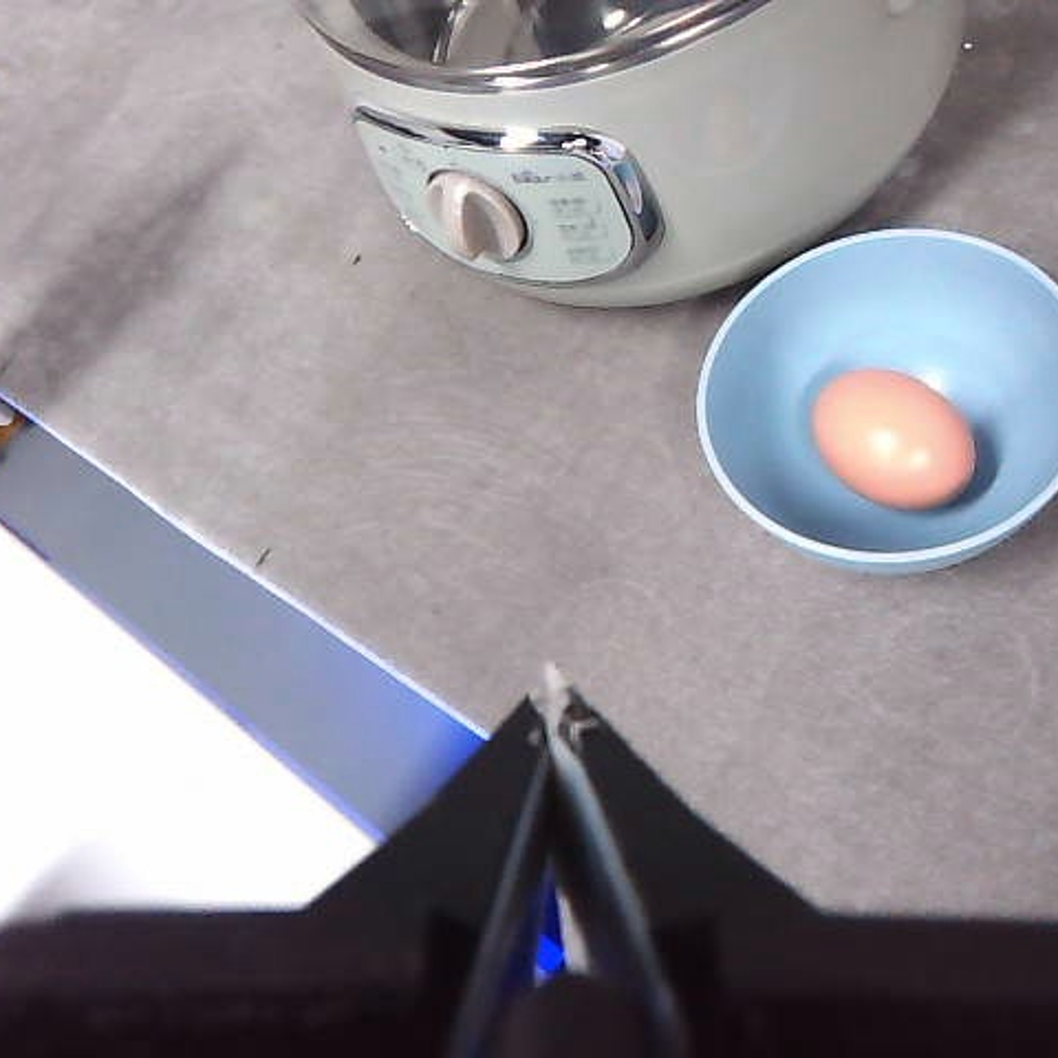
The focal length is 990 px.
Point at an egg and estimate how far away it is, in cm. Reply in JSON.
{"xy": [887, 435], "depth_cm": 33.3}
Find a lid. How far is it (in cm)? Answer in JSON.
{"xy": [466, 45], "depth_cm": 43.7}
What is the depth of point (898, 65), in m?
0.340
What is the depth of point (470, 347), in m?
0.451
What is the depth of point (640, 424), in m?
0.407
